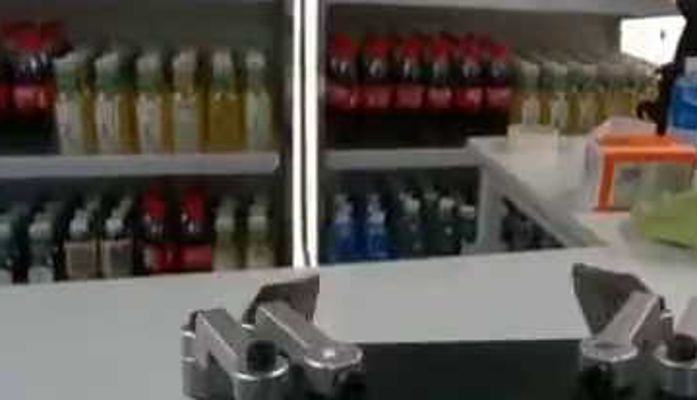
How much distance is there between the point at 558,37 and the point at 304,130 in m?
0.93

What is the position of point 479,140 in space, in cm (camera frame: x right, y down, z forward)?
(26.4, -12.0, 126.1)

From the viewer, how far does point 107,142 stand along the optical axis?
136.7cm

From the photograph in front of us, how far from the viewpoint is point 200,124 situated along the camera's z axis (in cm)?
138.6

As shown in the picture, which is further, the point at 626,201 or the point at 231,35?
the point at 231,35

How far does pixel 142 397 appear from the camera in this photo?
47.9cm

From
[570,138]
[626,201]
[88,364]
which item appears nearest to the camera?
[88,364]

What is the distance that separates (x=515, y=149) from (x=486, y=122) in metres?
0.31

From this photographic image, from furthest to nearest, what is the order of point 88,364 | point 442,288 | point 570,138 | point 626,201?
1. point 570,138
2. point 626,201
3. point 442,288
4. point 88,364

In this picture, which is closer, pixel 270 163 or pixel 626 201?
pixel 626 201

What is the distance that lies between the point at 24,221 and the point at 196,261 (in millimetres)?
369

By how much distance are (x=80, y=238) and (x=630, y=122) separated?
3.599 feet

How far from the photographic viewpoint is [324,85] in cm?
127.7

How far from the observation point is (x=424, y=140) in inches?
57.50

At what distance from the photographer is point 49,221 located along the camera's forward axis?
1436mm

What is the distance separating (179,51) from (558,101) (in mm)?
871

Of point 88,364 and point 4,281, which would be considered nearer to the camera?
point 88,364

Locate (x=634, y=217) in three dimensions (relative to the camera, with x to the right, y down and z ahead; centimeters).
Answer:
(36.9, 2.3, 79.0)

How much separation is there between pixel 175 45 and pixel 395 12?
56.7 cm

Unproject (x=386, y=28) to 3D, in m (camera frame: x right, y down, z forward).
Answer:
(0.102, -0.453, 1.662)

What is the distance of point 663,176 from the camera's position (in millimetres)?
850

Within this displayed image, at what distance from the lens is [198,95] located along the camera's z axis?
54.02 inches

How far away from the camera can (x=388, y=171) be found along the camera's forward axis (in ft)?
5.48
